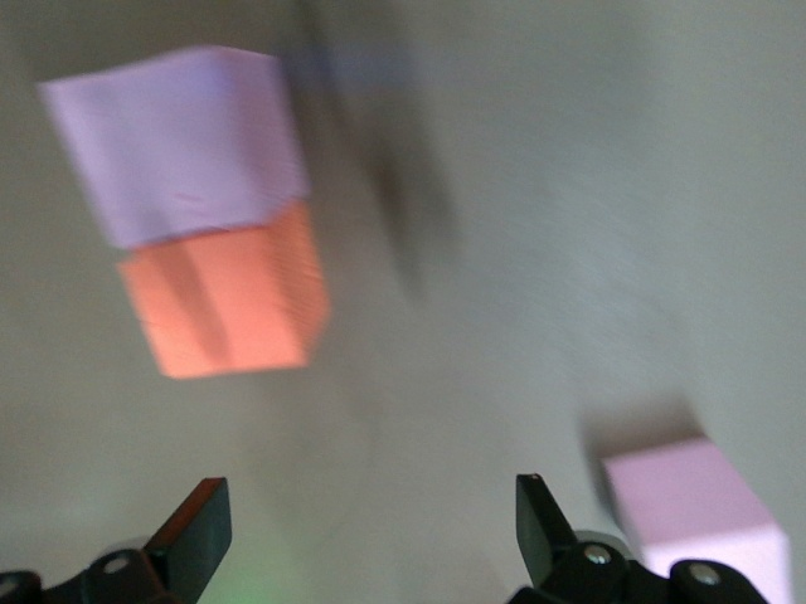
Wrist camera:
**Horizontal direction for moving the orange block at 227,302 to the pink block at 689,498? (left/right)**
right

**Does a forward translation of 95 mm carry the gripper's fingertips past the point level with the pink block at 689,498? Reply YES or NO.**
YES

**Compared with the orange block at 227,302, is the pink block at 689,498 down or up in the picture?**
down

